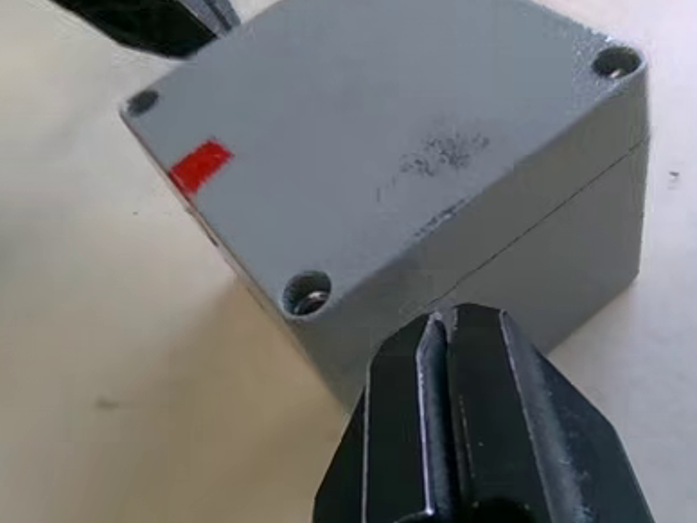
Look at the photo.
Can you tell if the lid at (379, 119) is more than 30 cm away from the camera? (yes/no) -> No.
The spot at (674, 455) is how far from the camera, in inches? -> Around 4.9 in.
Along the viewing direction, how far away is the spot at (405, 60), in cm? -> 12.2 cm from the camera.
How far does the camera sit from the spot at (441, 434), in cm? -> Roughly 7.5 cm.
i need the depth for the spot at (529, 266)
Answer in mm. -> That's 121 mm.
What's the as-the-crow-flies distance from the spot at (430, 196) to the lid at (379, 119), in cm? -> Just about 2.0 cm.
